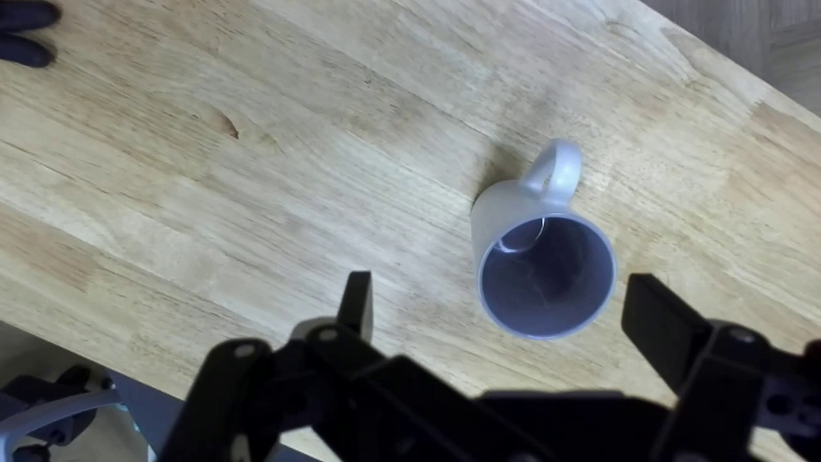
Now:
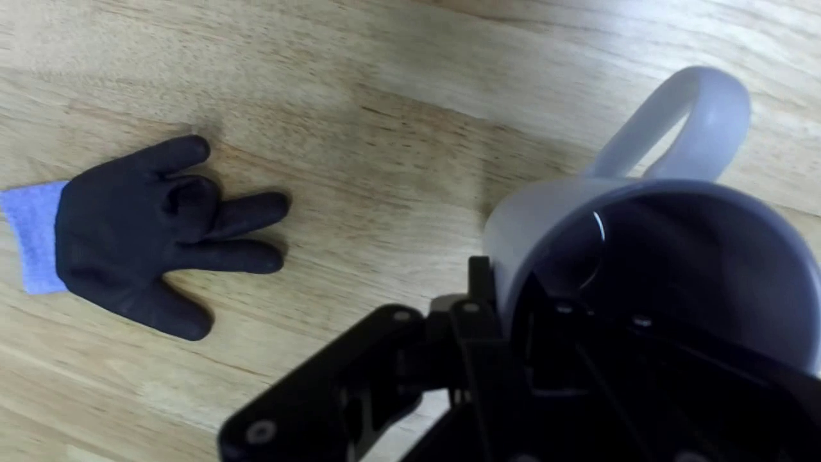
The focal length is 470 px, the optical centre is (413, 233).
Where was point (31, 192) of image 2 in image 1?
out of view
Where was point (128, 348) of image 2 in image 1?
out of view
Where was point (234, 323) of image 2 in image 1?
[9, 106]
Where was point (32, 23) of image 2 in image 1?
out of view
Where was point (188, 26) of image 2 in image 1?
out of view
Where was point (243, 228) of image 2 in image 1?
[14, 24]
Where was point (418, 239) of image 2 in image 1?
[162, 66]
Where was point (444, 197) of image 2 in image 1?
[184, 37]
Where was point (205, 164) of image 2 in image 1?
out of view
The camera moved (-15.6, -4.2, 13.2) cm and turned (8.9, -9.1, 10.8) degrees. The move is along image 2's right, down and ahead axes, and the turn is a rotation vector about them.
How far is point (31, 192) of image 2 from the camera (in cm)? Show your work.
In image 1: out of view, so can't triangulate
Depth by eye: about 30.6 cm
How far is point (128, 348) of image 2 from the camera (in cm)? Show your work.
In image 1: out of view, so can't triangulate
Depth by eye: about 32.8 cm
